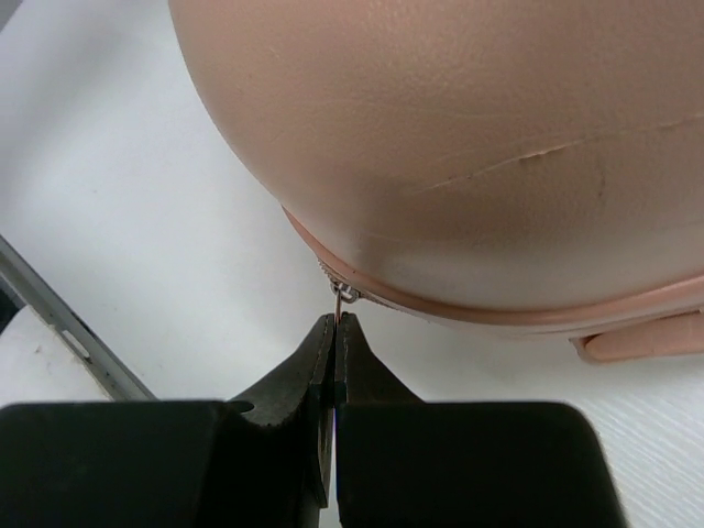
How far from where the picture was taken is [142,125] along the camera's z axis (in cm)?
40.3

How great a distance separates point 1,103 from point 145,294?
360 millimetres

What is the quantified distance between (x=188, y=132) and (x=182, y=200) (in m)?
0.066

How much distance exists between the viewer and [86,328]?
351mm

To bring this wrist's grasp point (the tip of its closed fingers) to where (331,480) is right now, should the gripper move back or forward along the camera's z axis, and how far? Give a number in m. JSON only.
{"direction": "back", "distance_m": 0.094}

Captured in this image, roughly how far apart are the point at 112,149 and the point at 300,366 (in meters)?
0.402

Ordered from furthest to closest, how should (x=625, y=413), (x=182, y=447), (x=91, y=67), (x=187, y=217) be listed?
(x=91, y=67) > (x=187, y=217) > (x=625, y=413) > (x=182, y=447)

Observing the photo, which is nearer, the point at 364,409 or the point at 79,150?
the point at 364,409

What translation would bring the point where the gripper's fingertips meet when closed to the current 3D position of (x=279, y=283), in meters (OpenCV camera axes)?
(-0.046, -0.008, 0.152)

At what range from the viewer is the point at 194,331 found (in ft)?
1.032

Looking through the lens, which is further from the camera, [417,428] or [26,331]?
[26,331]

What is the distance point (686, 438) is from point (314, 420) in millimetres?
237

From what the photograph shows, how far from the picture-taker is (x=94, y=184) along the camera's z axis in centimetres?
40.2

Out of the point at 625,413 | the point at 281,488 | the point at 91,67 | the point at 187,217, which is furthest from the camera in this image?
the point at 91,67

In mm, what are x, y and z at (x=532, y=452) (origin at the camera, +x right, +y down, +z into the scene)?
(13, 13, 31)

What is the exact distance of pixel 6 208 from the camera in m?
0.438

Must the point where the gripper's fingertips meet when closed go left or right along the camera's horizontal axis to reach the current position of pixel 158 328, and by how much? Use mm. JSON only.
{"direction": "left", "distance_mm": 142}

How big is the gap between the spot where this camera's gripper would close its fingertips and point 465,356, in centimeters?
12.2

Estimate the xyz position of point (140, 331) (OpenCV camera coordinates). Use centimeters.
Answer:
(-16.4, 4.9, 33.1)

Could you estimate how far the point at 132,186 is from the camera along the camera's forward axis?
38.3 cm

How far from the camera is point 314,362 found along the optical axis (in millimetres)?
99

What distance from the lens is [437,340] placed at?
0.254 meters

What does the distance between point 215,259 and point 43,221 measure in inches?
8.41

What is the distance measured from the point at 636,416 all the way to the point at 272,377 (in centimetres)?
20.2

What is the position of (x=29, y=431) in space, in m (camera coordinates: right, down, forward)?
(-0.024, 0.012, 0.032)

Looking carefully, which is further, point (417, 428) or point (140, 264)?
point (140, 264)

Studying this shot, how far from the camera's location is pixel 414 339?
10.19 inches
